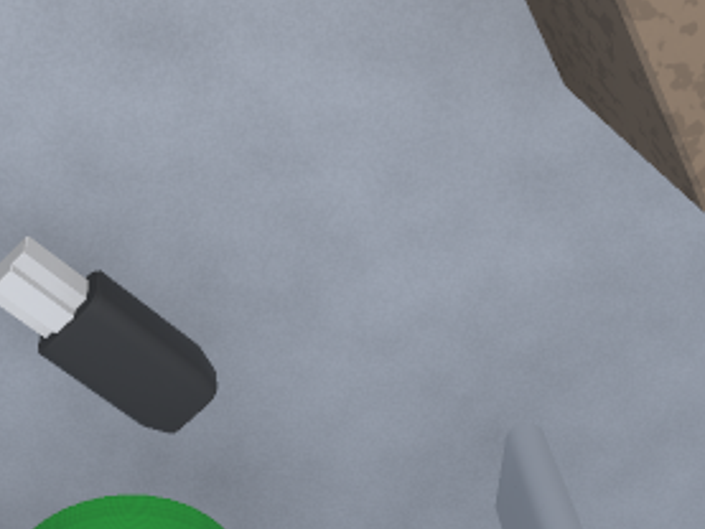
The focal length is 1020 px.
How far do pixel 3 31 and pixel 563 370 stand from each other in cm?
13.6

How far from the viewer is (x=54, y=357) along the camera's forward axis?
18.6cm

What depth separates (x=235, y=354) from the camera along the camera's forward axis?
0.210m

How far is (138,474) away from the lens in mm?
221

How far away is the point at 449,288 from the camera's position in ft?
0.694

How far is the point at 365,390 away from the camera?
22.0 centimetres

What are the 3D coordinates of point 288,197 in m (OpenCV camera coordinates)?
(-0.012, -0.013, 0.194)

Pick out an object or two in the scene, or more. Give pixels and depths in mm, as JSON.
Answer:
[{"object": "plug", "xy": [105, 336], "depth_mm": 186}]

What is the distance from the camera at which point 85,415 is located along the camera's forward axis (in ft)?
0.691

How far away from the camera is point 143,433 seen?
215 mm

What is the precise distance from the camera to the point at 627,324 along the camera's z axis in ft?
0.736

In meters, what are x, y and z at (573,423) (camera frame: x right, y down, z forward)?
(0.049, 0.035, 0.236)
